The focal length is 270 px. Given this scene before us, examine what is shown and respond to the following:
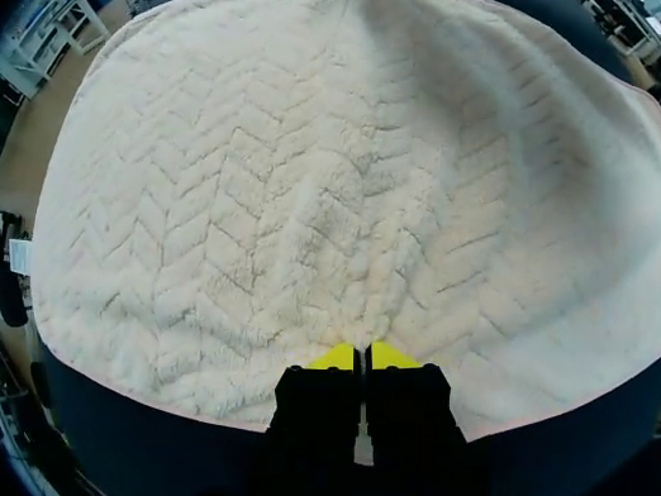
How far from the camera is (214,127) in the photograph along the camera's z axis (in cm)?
12.0

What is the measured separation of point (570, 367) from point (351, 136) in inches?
7.12

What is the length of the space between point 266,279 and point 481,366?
0.11 metres

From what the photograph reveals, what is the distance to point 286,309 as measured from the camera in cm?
11.0

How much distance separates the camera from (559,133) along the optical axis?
0.11 meters

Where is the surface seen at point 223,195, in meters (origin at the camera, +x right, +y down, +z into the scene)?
(-0.050, -0.024, 0.116)

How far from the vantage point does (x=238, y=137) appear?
4.67 inches

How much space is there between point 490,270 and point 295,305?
8.9cm

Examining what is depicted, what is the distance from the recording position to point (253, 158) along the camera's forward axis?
11.7 cm

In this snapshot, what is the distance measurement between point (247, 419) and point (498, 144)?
186 mm

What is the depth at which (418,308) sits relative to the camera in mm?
110

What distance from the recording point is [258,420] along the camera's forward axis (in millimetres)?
103

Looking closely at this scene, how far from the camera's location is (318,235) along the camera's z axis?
113 mm

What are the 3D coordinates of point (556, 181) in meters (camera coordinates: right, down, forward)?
(0.129, -0.038, 0.111)

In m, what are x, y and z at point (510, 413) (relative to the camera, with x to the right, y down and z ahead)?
(0.093, 0.091, 0.100)

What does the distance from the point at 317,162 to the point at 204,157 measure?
58 mm

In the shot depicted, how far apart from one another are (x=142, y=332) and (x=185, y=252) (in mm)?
51

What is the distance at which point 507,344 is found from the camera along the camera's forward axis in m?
0.10
